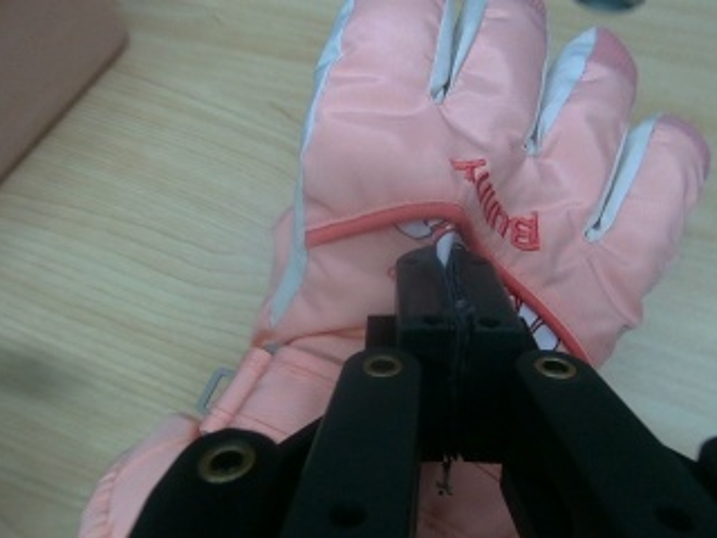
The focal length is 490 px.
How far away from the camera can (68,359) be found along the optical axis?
0.229m

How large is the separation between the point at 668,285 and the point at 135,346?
0.242 metres

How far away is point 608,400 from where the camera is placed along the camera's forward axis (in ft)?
0.204

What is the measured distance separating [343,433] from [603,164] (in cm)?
10.7

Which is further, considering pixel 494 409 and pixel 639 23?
pixel 639 23

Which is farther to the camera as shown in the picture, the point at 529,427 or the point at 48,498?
the point at 48,498

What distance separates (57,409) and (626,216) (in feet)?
0.766

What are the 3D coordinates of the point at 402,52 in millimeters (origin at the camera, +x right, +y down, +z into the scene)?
(12, -57, 127)

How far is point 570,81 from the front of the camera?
0.447 ft

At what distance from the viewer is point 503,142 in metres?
0.122

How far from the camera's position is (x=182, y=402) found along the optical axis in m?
0.213

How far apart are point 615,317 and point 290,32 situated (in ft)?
0.915

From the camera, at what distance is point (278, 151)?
0.890 ft

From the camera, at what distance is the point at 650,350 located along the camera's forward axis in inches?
7.75

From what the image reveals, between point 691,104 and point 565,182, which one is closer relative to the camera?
point 565,182

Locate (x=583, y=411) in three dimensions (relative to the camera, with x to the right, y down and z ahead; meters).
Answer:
(0.029, 0.018, 0.060)

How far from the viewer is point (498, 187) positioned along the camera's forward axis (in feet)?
0.402

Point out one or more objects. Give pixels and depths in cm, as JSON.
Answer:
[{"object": "pink fabric", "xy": [444, 169], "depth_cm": 11.6}]
